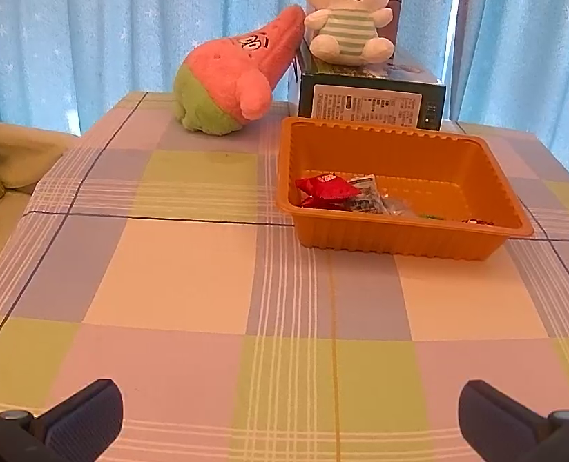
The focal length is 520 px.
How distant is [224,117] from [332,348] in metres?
0.433

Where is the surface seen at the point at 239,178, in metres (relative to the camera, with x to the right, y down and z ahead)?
(-0.059, -0.069, 0.670)

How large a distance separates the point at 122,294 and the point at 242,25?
0.776 m

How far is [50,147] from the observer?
1.176 meters

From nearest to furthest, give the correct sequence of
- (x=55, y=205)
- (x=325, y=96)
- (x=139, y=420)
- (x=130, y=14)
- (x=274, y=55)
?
(x=139, y=420) → (x=55, y=205) → (x=325, y=96) → (x=274, y=55) → (x=130, y=14)

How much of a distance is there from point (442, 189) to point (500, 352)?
0.288 metres

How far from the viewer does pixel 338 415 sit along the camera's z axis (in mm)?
374

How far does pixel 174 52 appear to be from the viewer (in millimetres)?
1084

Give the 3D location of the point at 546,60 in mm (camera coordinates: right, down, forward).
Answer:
(524, -351, 903)

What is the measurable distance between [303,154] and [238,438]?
0.412 meters

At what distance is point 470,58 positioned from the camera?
92.3 centimetres

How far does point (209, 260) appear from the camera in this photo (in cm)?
52.3

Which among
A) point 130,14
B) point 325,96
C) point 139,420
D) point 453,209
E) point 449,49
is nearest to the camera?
point 139,420

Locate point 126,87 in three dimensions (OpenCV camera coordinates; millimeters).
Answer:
(-387, -357, 1194)

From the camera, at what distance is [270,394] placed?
388 millimetres

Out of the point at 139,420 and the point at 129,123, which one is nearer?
the point at 139,420

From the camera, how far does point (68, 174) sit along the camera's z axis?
2.142ft

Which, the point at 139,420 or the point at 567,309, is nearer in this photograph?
the point at 139,420

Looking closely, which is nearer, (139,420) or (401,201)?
(139,420)

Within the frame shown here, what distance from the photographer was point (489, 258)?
1.847ft

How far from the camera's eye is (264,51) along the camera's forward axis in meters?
0.771

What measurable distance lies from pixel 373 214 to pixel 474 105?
0.646 metres

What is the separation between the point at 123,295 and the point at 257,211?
0.664 ft
